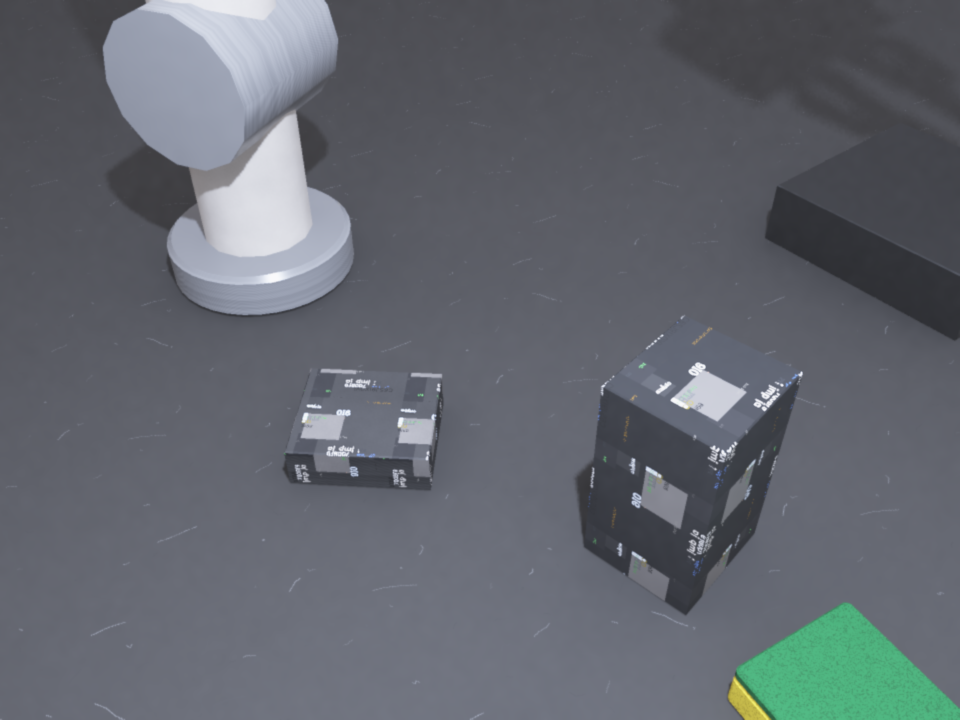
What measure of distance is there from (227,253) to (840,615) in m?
0.470

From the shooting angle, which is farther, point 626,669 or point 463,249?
point 463,249

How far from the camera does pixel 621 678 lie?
455mm

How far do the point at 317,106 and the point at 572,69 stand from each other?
277 mm

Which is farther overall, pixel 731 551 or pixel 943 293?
pixel 943 293

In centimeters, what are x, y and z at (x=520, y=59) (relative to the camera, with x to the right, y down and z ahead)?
(4.5, -33.0, 101.2)

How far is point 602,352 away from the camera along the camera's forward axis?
641mm

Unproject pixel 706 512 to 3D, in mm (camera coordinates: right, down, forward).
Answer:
(105, 71, 429)

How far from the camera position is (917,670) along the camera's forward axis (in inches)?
16.87

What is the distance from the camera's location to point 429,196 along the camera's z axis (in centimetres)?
79.8

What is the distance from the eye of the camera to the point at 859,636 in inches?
17.41

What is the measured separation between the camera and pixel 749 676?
0.427 metres

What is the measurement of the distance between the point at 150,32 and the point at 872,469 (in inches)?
20.00

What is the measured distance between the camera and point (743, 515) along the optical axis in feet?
1.573

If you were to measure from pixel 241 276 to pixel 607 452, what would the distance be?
1.052 feet

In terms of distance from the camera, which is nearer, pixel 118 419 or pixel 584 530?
pixel 584 530

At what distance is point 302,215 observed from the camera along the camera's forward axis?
67.7 centimetres
